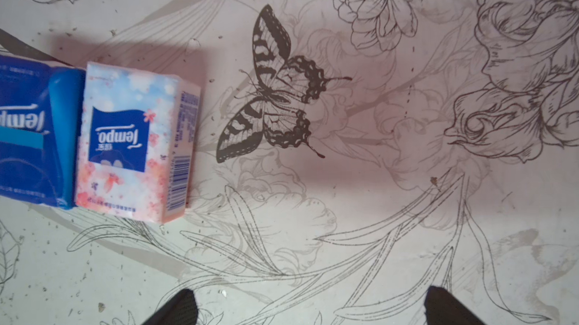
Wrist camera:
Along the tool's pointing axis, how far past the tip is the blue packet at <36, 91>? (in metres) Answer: About 0.069 metres
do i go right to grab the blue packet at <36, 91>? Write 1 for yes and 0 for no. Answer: 0
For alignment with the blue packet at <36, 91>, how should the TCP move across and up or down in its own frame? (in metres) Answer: 0.147 metres to the left, 0.062 metres up
